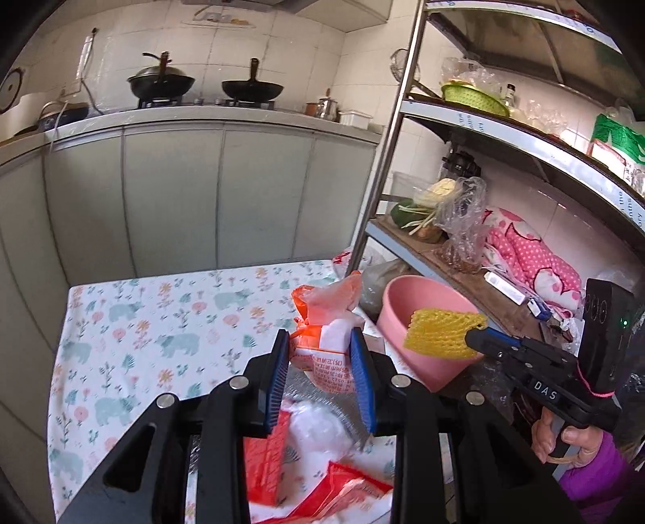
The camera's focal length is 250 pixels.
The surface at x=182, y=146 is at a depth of 28.5 in.
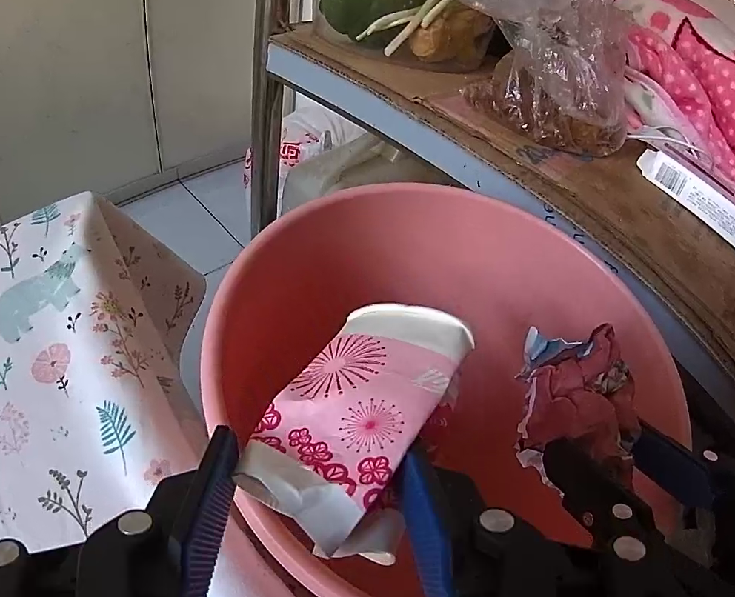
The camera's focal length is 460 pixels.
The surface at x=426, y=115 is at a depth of 13.4 in.
